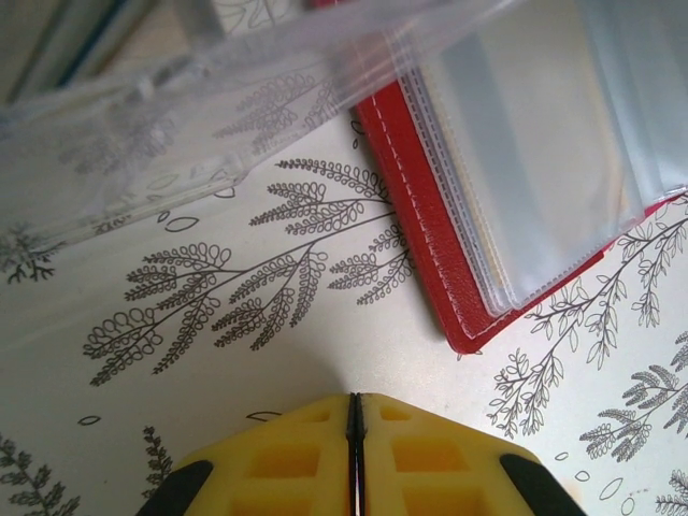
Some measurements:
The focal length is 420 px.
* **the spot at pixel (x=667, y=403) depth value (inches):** 5.7
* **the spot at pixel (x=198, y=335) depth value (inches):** 3.3
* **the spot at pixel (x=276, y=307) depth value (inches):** 3.5
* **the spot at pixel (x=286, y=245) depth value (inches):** 3.6
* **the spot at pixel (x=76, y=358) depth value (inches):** 2.9
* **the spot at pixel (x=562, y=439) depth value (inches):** 4.9
